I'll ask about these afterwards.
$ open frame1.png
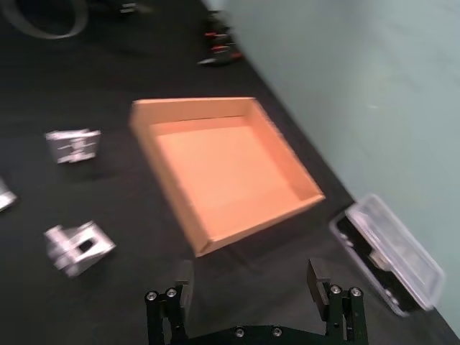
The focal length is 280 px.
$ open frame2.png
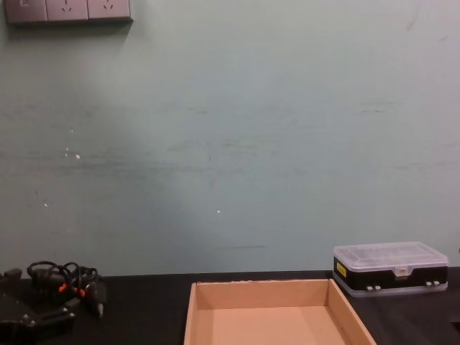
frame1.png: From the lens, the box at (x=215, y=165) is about 39.9 cm away.
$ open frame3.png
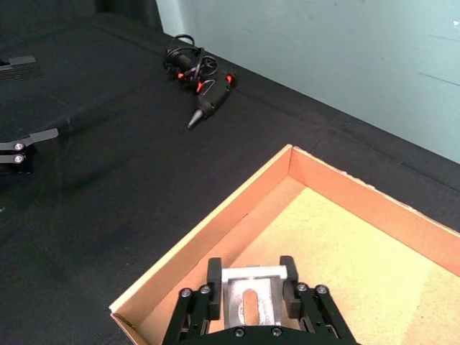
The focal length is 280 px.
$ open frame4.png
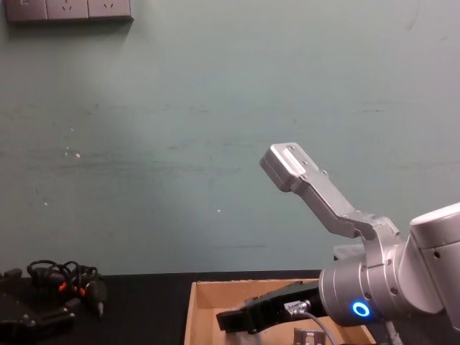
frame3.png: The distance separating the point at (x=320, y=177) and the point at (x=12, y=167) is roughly 25.0 cm.
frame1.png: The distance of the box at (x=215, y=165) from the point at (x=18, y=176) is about 22.5 cm.
